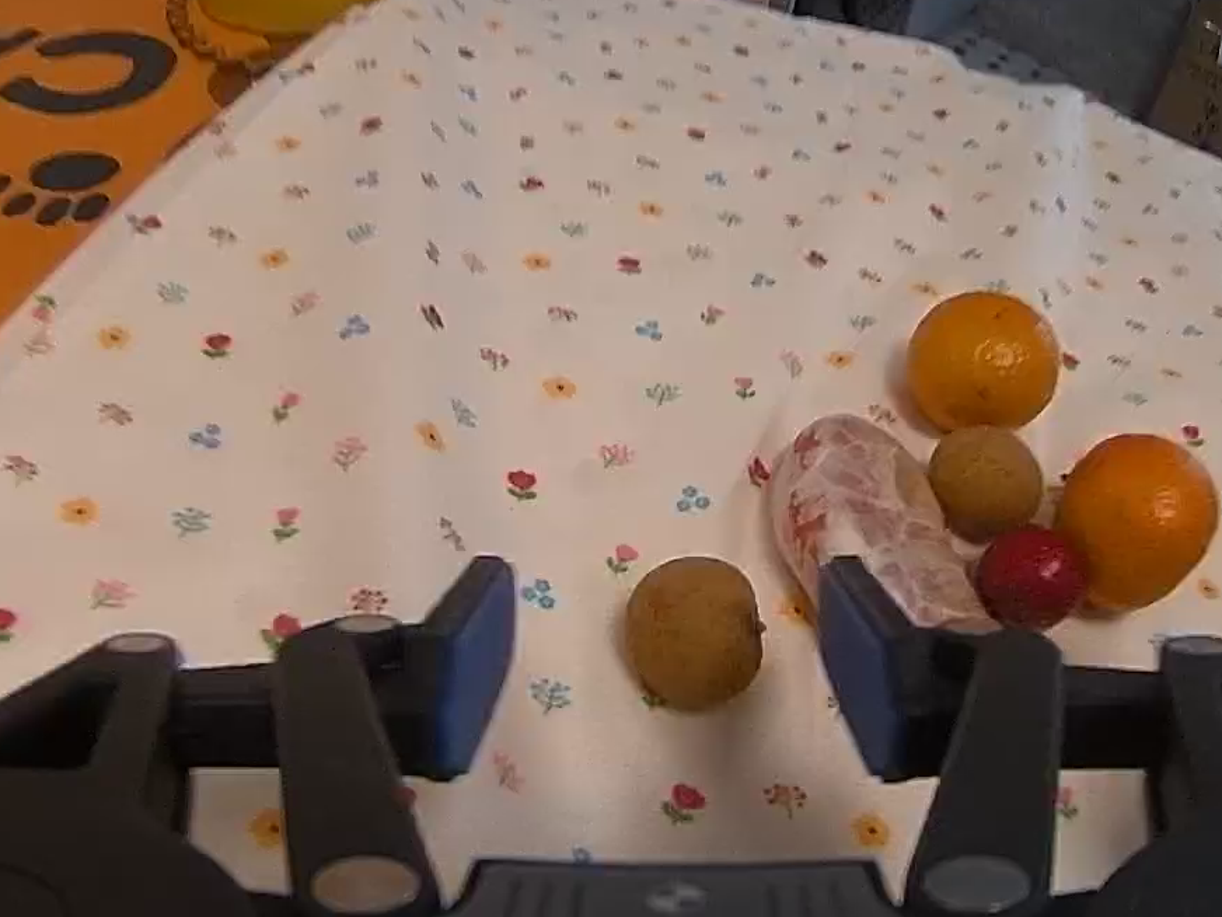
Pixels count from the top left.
1. If the small brown fruit at pixel x=985, y=480 is towed to the left on screen, is it being pulled toward the separate brown fruit at pixel x=694, y=631?
Yes
2. Camera's view: is leftward or rightward the way to push the small brown fruit at pixel x=985, y=480 so it ends up touching the separate brown fruit at pixel x=694, y=631?
Leftward
